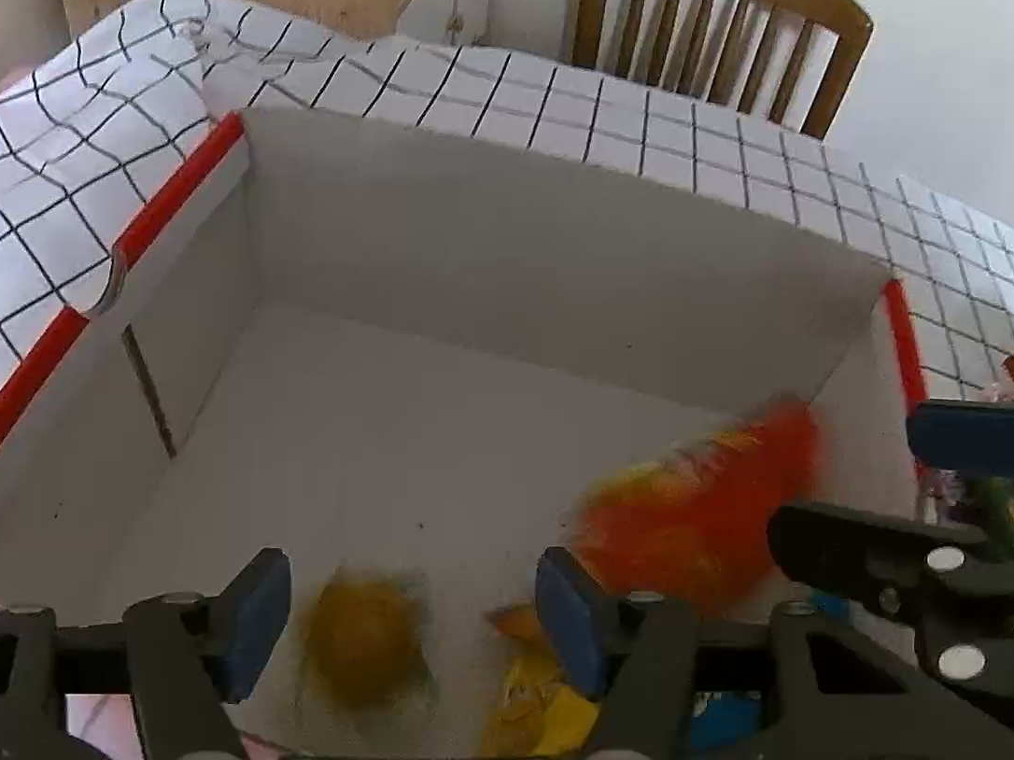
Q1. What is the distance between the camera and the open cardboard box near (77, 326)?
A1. About 19.4 cm.

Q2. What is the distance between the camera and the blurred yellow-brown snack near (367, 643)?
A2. About 23.3 cm.

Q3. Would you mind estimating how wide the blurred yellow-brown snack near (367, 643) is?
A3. About 4.5 cm.

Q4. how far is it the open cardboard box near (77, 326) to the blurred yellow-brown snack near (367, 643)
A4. About 14.3 cm.

